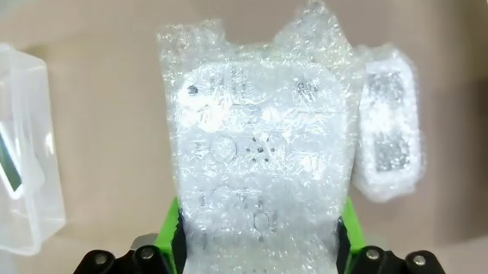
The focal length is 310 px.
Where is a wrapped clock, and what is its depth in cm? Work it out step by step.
Position in the image: (254, 164)
Opposite edges: (174, 175), (353, 153)
Size in pixels = sqrt((353 - 174)**2 + (175 - 153)**2) = 180 px
Real size ~ 7.2 cm
Depth = focal length * real size / size in pixels = 310 * 7.2 / 180 = 12.4 cm
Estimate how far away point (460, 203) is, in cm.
34.6
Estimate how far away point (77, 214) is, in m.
0.456
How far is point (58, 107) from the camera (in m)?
0.453
